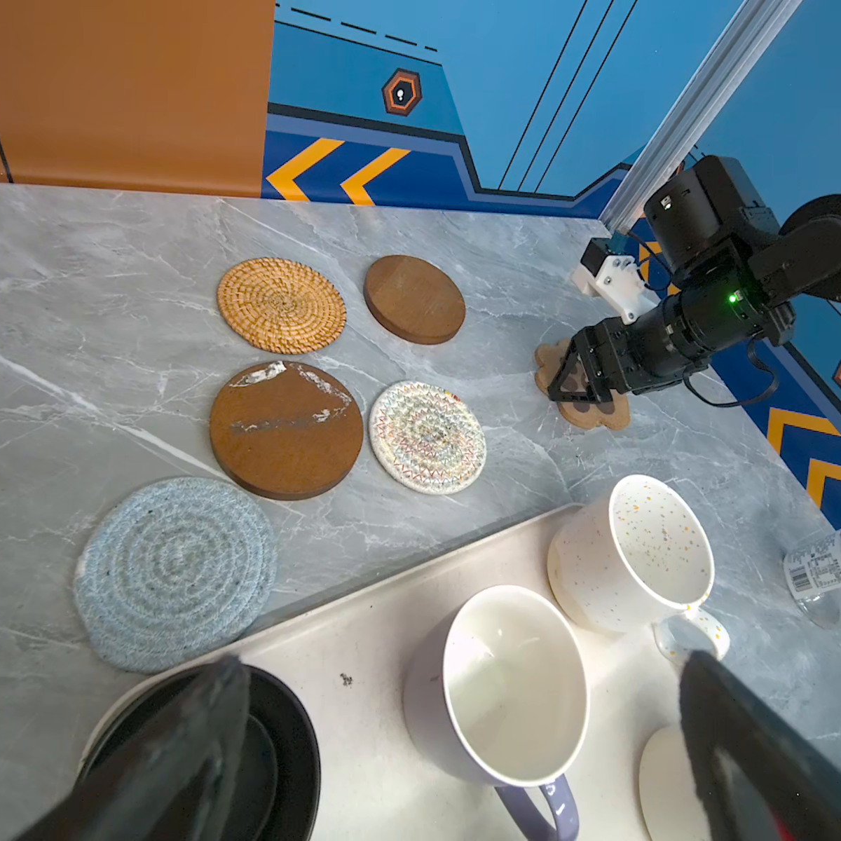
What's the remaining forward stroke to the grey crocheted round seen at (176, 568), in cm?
About 15.5 cm
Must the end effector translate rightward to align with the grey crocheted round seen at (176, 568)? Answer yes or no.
No
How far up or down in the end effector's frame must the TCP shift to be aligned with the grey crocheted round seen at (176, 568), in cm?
Down: 11.8 cm
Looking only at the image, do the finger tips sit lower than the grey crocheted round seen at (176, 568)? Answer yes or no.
Yes
